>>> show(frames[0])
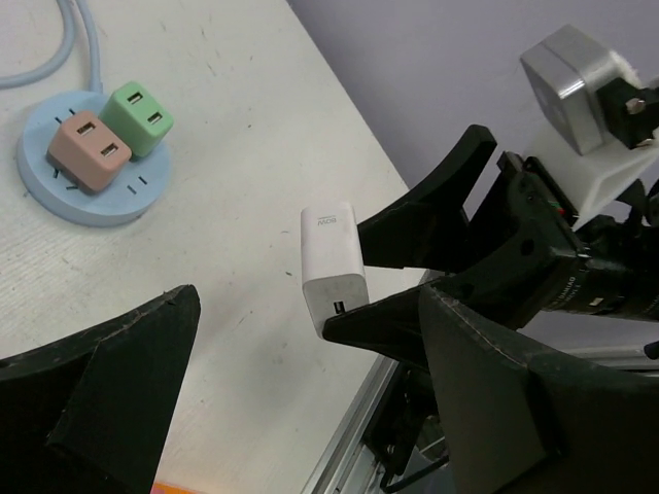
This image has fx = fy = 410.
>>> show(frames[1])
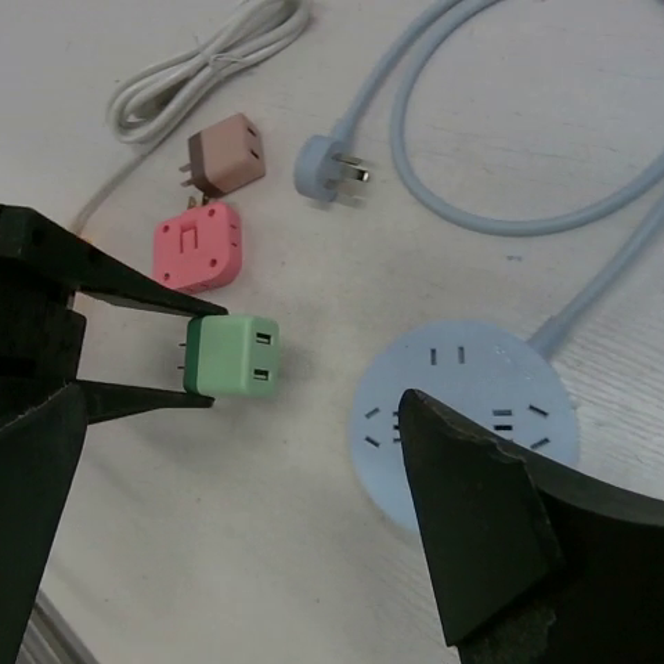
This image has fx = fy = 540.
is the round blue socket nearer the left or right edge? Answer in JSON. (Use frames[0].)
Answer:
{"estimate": "left"}
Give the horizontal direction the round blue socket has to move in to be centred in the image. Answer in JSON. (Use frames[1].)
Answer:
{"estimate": "left"}
